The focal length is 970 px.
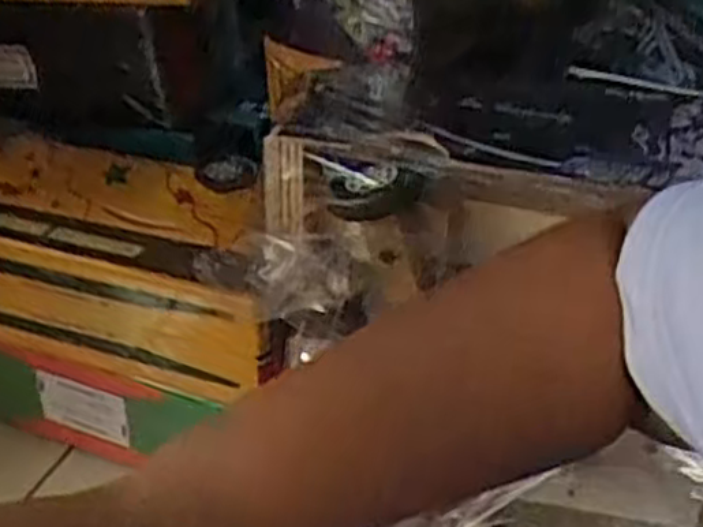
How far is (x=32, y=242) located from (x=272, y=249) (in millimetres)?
243

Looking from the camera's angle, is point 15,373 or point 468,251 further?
point 15,373

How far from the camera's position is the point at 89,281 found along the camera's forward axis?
0.660 m

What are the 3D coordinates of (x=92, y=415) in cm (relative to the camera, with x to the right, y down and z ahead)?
(-20.2, 11.9, 74.9)

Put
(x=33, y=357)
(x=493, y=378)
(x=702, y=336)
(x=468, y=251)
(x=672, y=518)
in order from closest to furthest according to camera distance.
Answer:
(x=702, y=336)
(x=493, y=378)
(x=468, y=251)
(x=672, y=518)
(x=33, y=357)

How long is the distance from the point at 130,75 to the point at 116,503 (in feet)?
1.848

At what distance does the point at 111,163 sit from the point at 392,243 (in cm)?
31.7

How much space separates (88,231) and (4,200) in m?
0.079

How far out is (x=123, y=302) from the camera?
65.7 centimetres

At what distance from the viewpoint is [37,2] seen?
30.23 inches

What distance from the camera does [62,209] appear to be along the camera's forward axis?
694 millimetres

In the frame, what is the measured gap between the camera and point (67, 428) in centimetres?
77.3

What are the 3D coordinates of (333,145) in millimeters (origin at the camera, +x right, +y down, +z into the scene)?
(-9, -63, 515)

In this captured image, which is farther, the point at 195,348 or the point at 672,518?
the point at 195,348

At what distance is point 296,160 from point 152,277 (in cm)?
17.5

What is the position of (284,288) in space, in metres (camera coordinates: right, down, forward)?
(-0.037, 0.014, 0.531)

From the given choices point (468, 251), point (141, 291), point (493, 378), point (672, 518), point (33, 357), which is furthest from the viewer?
point (33, 357)

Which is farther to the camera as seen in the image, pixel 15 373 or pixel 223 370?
pixel 15 373

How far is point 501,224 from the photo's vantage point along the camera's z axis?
49.9 cm

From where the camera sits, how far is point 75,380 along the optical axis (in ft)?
2.417

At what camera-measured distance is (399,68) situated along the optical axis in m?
0.597

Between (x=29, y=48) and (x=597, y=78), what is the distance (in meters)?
0.459

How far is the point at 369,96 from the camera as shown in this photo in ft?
1.833
